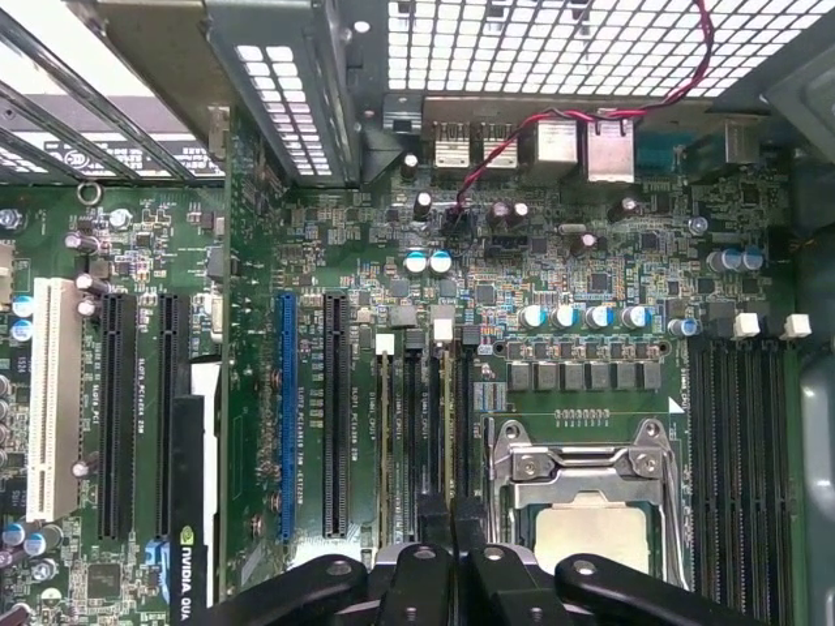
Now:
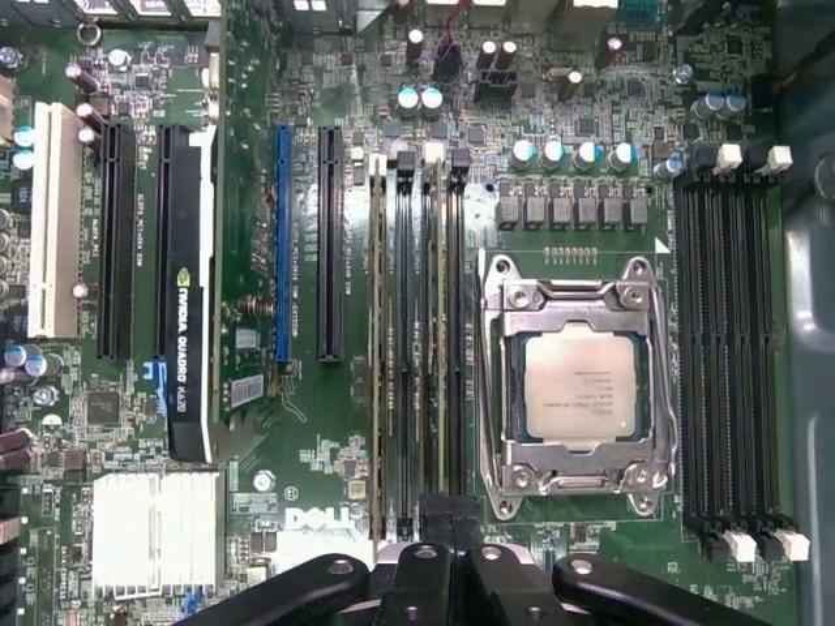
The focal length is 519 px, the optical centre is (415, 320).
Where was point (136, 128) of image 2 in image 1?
[137, 290]
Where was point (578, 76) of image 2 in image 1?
[592, 238]
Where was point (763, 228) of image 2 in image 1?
[780, 391]
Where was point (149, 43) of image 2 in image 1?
[150, 201]
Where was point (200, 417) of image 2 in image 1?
out of view
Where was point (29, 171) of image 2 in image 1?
[28, 342]
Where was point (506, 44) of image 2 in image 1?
[518, 206]
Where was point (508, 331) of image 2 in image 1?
[517, 504]
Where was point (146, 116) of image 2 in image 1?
[147, 277]
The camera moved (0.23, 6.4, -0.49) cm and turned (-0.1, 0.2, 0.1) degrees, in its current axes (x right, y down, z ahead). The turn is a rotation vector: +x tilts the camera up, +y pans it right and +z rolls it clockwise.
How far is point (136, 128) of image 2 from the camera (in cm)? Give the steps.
Match in image 1: (137, 290)
Lens distortion: small
Without the rotation = (137, 290) rotated by (0.1, -0.2, -0.1) degrees = (135, 290)
Disparity in y = 290 - 128 = 162 px
Pixels from centre = 290 - 320 = -30 px
Depth = (focal length × move down - pixels from centre × move ahead) / disparity = (519 × 6.4 - (-30) × (-0.49)) / 162 = (3321.6 - 14.7) / 162 = 3306.9 / 162 = 20.4 cm
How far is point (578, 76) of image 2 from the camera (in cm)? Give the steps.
Match in image 1: (592, 238)
Lens distortion: small
Without the rotation = (592, 238) rotated by (0.1, -0.2, -0.1) degrees = (590, 237)
Disparity in y = 237 - 76 = 161 px
Pixels from centre = 237 - 320 = -83 px
Depth = (focal length × move down - pixels from centre × move ahead) / disparity = (519 × 6.4 - (-83) × (-0.49)) / 161 = (3321.6 - 40.67) / 161 = 3280.93 / 161 = 20.4 cm
